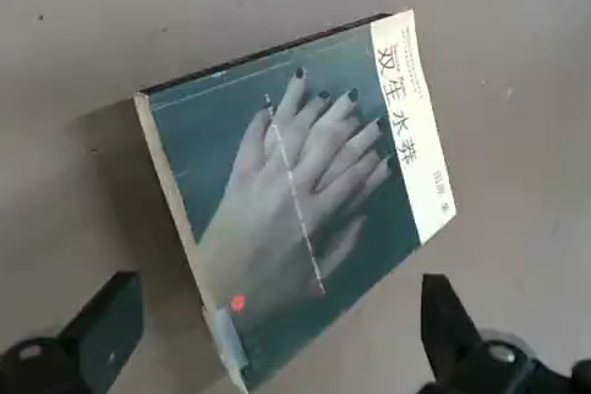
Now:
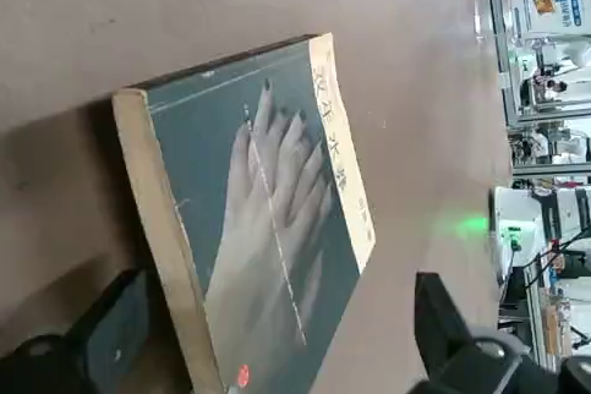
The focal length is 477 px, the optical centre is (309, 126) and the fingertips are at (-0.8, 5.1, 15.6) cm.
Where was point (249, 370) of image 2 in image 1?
[245, 299]
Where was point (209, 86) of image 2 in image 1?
[219, 83]
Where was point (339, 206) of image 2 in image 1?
[399, 178]
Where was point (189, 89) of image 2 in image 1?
[193, 89]
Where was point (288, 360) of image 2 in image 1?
[297, 301]
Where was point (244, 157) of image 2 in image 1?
[260, 137]
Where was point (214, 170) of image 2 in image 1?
[223, 147]
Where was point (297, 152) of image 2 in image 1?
[339, 129]
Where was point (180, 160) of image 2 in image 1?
[181, 143]
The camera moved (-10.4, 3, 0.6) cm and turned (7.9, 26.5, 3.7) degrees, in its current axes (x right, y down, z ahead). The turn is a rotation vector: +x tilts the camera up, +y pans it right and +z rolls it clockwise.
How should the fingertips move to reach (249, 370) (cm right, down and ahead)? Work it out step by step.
Match in image 1: (245, 299)
Lens distortion: small
With the camera's turn undone = (245, 299) rotated by (-7.9, -26.5, -3.7) degrees = (-12, 437)
Shift in x = -12 − 249 = -261 px
Pixels from centre = -12 − 309 = -321 px
Depth = (focal length × move right − pixels from centre × move ahead) ÷ shift = (477 × (-10.4) − (-321) × 0.6) ÷ (-261) = (-4960.8 − (-192.6)) ÷ (-261) = -4768.2 ÷ (-261) = 18.3 cm
Right of the camera = (x − centre x) × depth ÷ focal length = (249 − 309) × 18.3 ÷ 477 = -2.3 cm
Down from the camera = (y − centre y) × depth ÷ focal length = (370 − 126) × 18.3 ÷ 477 = 9.4 cm
From the fingertips = (right, down, depth) − fingertips = (-2.3, 9.4, 18.3) − (-0.8, 5.1, 15.6) = (-1.5, 4.3, 2.7) cm
Is that point where the fingertips would close? no
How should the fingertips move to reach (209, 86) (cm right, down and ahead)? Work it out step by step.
Match in image 1: (219, 83)
Lens distortion: small
With the camera's turn undone = (219, 83) rotated by (-7.9, -26.5, -3.7) degrees = (-54, 164)
Shift in x = -54 − 209 = -263 px
Pixels from centre = -54 − 309 = -363 px
Depth = (focal length × move right − pixels from centre × move ahead) ÷ shift = (477 × (-10.4) − (-363) × 0.6) ÷ (-263) = (-4960.8 − (-217.8)) ÷ (-263) = -4743 ÷ (-263) = 18.0 cm
Right of the camera = (x − centre x) × depth ÷ focal length = (209 − 309) × 18.0 ÷ 477 = -3.8 cm
Down from the camera = (y − centre y) × depth ÷ focal length = (86 − 126) × 18.0 ÷ 477 = -1.5 cm
From the fingertips = (right, down, depth) − fingertips = (-3.8, -1.5, 18.0) − (-0.8, 5.1, 15.6) = (-3.0, -6.6, 2.4) cm
Is that point where the fingertips would close? no
